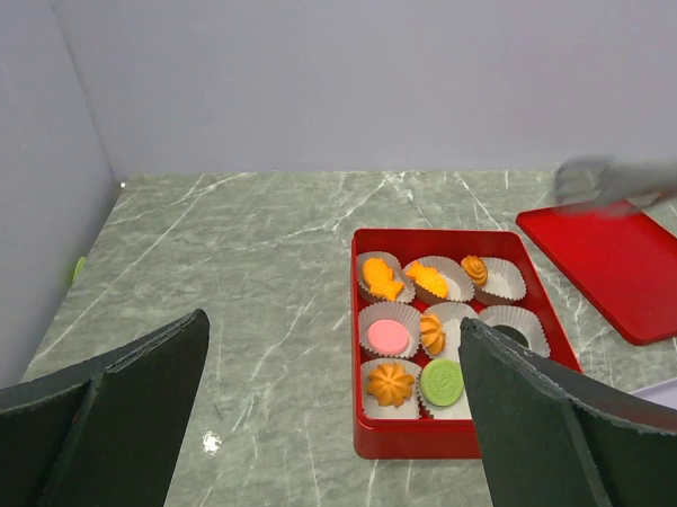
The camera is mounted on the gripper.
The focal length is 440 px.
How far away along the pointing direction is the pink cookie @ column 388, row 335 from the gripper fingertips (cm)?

Approx. 16.9 cm.

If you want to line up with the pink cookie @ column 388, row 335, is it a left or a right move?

Right.

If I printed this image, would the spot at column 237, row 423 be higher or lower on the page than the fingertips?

Lower.

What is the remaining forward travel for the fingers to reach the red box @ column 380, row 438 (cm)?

Approx. 4.3 cm.

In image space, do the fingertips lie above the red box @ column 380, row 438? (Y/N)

Y.

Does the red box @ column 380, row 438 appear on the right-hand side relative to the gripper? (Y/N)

Y.

